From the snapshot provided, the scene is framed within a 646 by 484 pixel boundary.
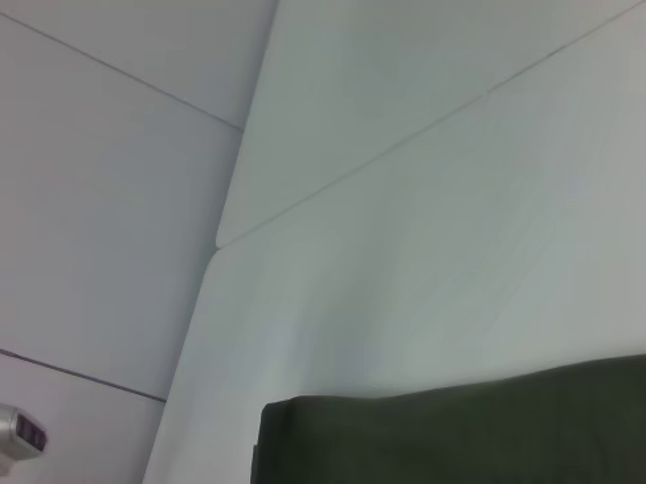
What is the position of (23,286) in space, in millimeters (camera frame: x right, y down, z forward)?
(-366, 54, 986)

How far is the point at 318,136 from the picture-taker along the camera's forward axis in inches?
35.21

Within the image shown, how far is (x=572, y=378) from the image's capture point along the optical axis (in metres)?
0.408

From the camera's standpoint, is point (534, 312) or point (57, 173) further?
point (57, 173)

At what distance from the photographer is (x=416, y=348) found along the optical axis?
57.1 cm

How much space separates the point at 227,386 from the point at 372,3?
17.78 inches

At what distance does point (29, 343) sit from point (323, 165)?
16.92 inches

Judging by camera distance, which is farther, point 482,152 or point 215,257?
point 215,257

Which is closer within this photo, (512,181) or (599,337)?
(599,337)

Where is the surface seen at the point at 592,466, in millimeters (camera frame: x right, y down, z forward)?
(126, 105, 380)

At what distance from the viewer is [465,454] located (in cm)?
45.9

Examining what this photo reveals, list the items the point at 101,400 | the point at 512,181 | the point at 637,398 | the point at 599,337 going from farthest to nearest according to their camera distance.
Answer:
1. the point at 101,400
2. the point at 512,181
3. the point at 599,337
4. the point at 637,398

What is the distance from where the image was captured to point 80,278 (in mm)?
1021

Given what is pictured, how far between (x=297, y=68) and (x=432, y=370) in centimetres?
60.0

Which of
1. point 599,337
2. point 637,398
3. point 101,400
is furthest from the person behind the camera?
point 101,400

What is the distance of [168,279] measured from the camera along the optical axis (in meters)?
1.077

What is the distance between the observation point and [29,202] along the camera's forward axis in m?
1.011

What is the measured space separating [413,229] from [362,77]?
267mm

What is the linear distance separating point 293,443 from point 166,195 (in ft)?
1.878

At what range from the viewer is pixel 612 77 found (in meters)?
0.499

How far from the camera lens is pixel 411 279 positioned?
0.614 metres

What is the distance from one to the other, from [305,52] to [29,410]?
0.560 meters

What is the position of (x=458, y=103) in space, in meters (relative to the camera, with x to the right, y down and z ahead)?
(0.110, -0.112, 0.650)
